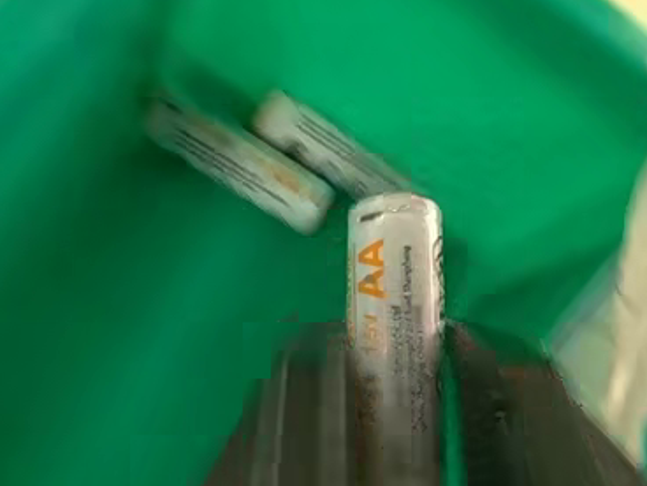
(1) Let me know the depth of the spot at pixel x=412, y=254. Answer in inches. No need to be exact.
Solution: The spot at pixel x=412, y=254 appears at a camera distance of 4 inches.
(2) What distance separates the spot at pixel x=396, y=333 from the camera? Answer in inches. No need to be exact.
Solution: The camera sees the spot at pixel x=396, y=333 at a depth of 4 inches.
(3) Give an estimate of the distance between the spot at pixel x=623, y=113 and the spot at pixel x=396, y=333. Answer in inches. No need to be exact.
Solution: In the real scene, the spot at pixel x=623, y=113 and the spot at pixel x=396, y=333 are separated by 3 inches, point to point.
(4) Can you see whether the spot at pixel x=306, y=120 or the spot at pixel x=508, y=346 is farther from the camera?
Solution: Depth comparison of the spot at pixel x=306, y=120 and the spot at pixel x=508, y=346: the farther is the spot at pixel x=306, y=120.
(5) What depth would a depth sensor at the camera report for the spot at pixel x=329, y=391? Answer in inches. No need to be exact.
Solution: The z-distance from the camera to the spot at pixel x=329, y=391 is 3 inches.
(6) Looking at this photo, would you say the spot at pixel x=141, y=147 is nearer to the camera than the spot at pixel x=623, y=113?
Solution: nope
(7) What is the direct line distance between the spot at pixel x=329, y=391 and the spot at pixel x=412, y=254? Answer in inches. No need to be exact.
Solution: The estimated distance from the spot at pixel x=412, y=254 to the spot at pixel x=329, y=391 is 1 inch.
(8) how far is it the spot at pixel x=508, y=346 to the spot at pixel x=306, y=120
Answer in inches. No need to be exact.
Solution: A straight line from the spot at pixel x=508, y=346 to the spot at pixel x=306, y=120 would be 5 inches long.
